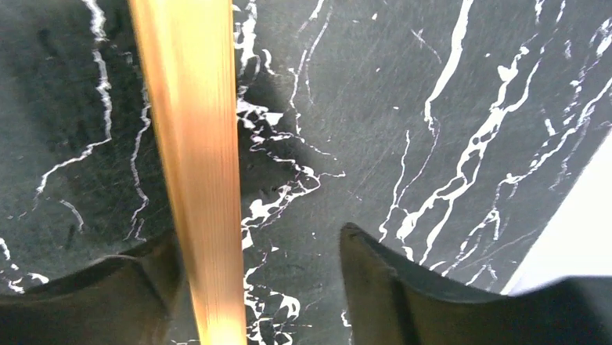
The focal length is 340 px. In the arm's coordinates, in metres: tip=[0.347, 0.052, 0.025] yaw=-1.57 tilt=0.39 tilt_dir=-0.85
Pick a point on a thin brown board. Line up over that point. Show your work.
Thin brown board: at (181, 25)
Where the gripper would land: (255, 212)
Gap right in the image ≈ -0.022 m
Gap up in the image ≈ 0.085 m
Image right, in the arm's axes = (cos(yaw), sin(yaw)) = (cos(-1.57), sin(-1.57)) = (0.001, -1.000)
Image up, in the arm's axes = (-sin(yaw), cos(yaw)) = (1.000, 0.001)
Move = gap right × image right + gap up × image up = -0.022 × (0.001, -1.000) + 0.085 × (1.000, 0.001) = (0.085, 0.022) m
New position = tip + move = (0.347, 0.052) + (0.085, 0.022) = (0.432, 0.074) m
Distance to move = √(0.085² + 0.022²) = 0.088 m
Lined up already (within 0.02 m)? 0.088 ≥ 0.02, so no
